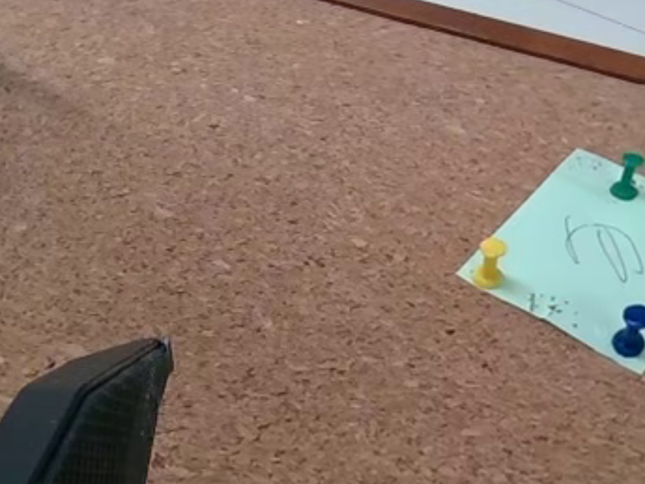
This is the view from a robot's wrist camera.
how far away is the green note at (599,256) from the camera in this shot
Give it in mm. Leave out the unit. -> 188
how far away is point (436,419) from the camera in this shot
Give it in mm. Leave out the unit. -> 149
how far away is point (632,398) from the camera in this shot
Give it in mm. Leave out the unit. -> 155
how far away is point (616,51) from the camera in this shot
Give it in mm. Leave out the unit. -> 272
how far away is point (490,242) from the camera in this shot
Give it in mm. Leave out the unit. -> 176
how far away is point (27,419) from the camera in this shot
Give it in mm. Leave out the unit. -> 70
